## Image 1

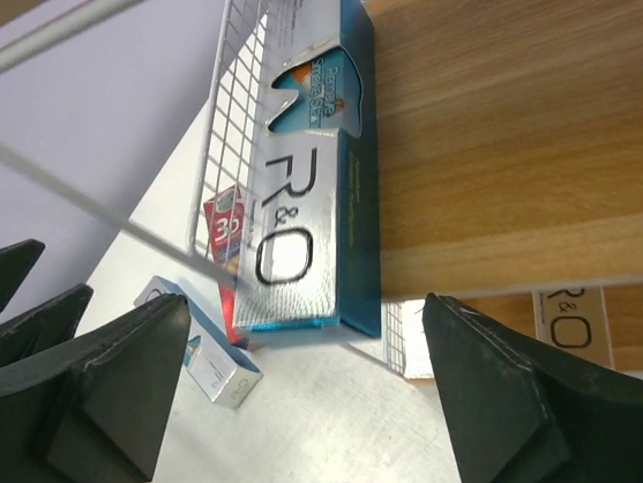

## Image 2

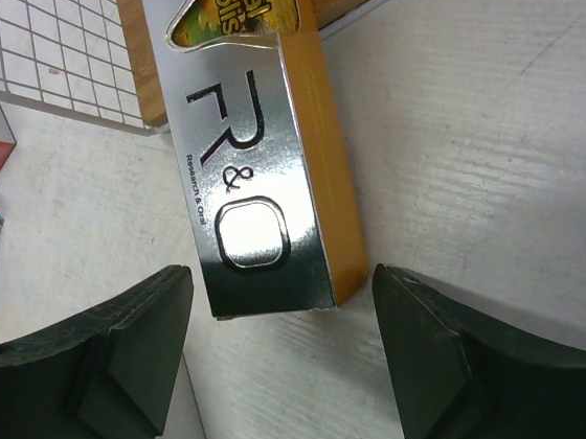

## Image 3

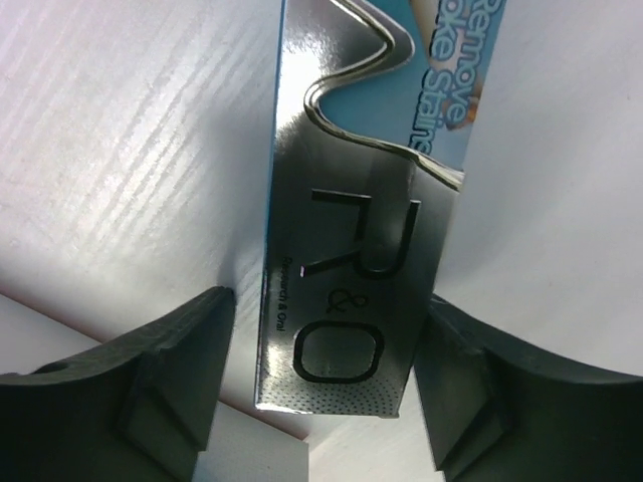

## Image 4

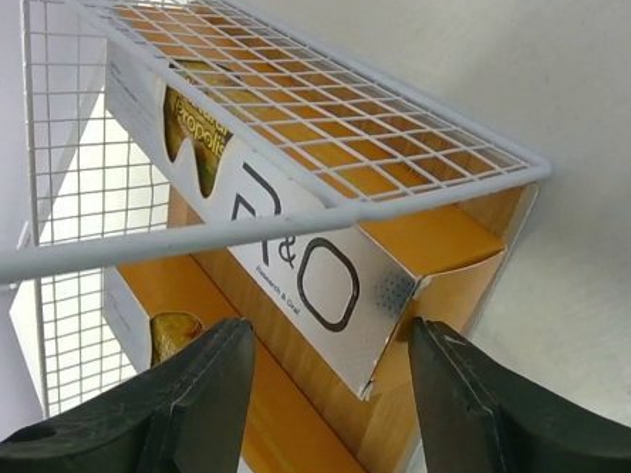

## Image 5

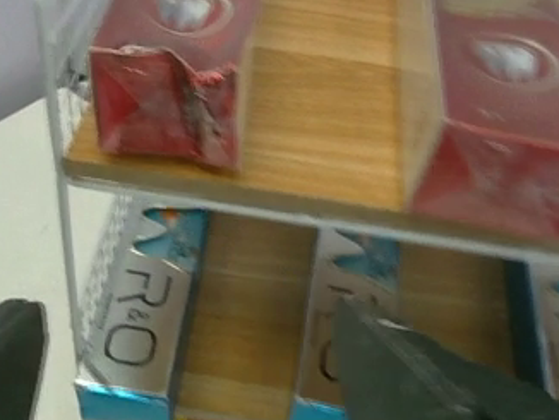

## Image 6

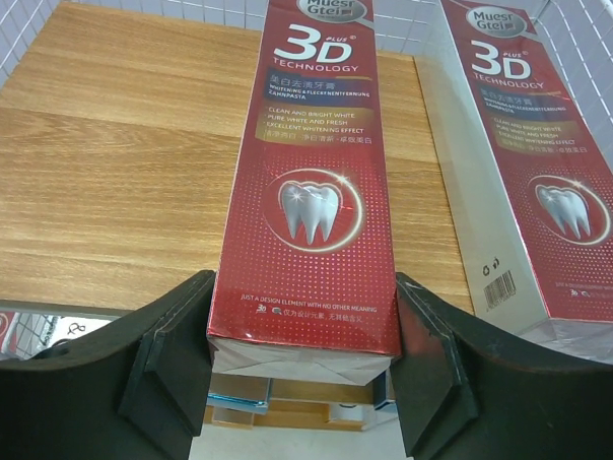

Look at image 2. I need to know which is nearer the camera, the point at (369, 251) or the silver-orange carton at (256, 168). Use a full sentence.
Looking at the point at (369, 251) and the silver-orange carton at (256, 168), the camera sits closer to the silver-orange carton at (256, 168).
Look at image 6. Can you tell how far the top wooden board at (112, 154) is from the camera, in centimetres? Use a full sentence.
The distance from the camera to the top wooden board at (112, 154) is 18.5 cm.
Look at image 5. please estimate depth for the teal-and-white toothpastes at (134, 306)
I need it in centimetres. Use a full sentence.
From where the picture was taken, the teal-and-white toothpastes at (134, 306) are about 35.4 cm away.
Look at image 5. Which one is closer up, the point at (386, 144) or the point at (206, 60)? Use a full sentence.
Of the point at (206, 60) and the point at (386, 144), the one nearer the lens is the point at (206, 60).
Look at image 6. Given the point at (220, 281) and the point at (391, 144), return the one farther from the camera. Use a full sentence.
Of the point at (220, 281) and the point at (391, 144), the one farther from the camera is the point at (391, 144).
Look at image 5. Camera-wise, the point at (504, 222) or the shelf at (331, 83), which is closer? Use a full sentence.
Between the point at (504, 222) and the shelf at (331, 83), the one closer to the camera is the point at (504, 222).
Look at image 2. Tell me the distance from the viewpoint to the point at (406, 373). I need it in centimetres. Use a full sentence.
Looking through the camera, the point at (406, 373) is about 11.5 cm away.
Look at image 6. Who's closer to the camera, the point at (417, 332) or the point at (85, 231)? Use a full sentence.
In the depth comparison of the point at (417, 332) and the point at (85, 231), the closer one is the point at (417, 332).
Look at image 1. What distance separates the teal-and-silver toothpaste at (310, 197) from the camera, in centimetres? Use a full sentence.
The camera depth at the teal-and-silver toothpaste at (310, 197) is 18.5 cm.
